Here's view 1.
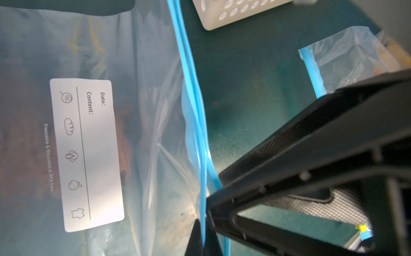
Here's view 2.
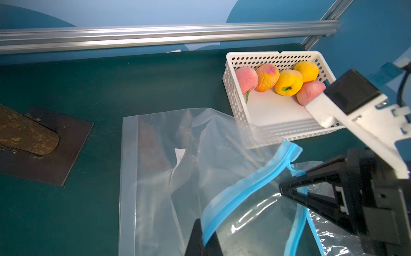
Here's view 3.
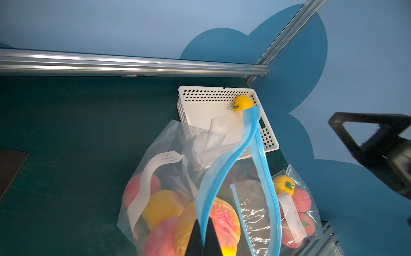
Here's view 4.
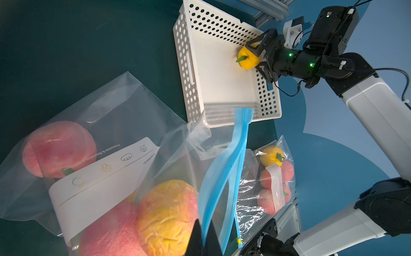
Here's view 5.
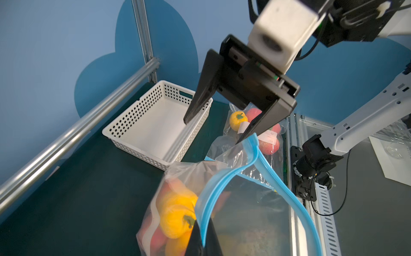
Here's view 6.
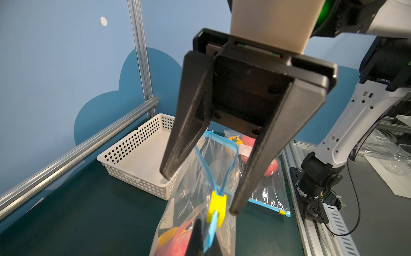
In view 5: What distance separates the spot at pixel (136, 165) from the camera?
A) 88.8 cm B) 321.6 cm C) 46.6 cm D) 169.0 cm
C
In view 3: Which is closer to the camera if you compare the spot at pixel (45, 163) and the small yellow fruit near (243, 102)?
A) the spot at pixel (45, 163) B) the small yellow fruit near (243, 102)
A
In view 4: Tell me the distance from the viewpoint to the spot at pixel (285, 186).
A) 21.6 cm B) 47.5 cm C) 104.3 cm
B
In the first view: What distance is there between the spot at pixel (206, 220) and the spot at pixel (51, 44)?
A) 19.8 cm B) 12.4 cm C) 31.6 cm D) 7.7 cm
A
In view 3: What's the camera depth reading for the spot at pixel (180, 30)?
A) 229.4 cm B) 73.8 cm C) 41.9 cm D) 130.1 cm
C
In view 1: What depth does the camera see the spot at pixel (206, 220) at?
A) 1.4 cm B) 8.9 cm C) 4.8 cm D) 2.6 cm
B
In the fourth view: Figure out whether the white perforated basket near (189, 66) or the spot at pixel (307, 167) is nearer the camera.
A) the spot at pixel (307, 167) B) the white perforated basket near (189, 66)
B
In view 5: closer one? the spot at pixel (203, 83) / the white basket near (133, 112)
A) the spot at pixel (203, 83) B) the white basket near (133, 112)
A
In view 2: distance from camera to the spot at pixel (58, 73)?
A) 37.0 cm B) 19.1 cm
A
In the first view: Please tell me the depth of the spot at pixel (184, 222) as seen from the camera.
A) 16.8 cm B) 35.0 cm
A
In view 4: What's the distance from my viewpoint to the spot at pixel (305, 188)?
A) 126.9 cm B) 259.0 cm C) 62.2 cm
C
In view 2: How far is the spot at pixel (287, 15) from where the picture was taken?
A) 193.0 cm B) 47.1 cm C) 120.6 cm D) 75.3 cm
B
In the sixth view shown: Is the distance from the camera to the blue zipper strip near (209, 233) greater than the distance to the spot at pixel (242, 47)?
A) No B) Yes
A
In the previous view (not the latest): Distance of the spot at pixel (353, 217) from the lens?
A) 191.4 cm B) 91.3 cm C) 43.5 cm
C
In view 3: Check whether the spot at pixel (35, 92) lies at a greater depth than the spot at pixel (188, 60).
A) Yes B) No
B
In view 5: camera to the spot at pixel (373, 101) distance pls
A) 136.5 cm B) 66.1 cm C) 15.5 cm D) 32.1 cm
D
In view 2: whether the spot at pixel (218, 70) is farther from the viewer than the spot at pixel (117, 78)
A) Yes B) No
A
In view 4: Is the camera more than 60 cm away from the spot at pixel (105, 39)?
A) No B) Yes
A
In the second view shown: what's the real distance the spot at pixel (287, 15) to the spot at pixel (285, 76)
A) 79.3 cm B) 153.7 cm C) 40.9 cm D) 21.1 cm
D
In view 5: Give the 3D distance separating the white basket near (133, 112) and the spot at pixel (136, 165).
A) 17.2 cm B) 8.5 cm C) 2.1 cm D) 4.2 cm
A
